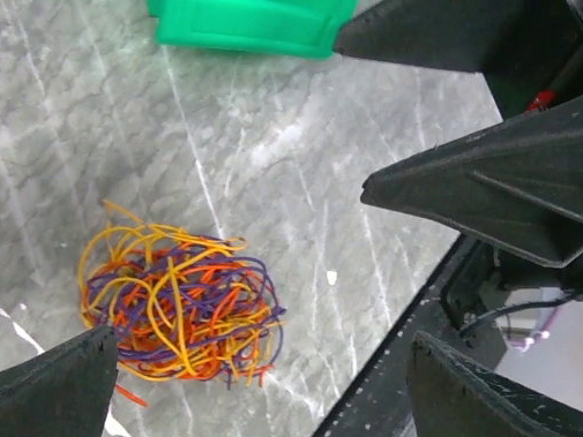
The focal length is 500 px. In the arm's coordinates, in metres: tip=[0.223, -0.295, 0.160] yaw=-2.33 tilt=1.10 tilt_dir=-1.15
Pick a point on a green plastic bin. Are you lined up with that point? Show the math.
Green plastic bin: at (288, 28)
Going straight down, the gripper lands at: (106, 328)
Error right in the picture: about 0.083 m
Error up in the picture: about 0.177 m
Picture right, in the arm's axes = (cos(yaw), sin(yaw)) = (cos(-2.33), sin(-2.33)) = (-0.688, -0.725)
Picture up, in the arm's axes = (-sin(yaw), cos(yaw)) = (0.725, -0.688)
Move = error right * picture right + error up * picture up = 0.083 * (-0.688, -0.725) + 0.177 * (0.725, -0.688) = (0.071, -0.182) m
Target = tip + move = (0.223, -0.295) + (0.071, -0.182) = (0.294, -0.477) m
Length of the move = sqrt(0.071^2 + (-0.182)^2) = 0.195 m
Lined up (within 0.02 m)? 0.195 >= 0.02, so no
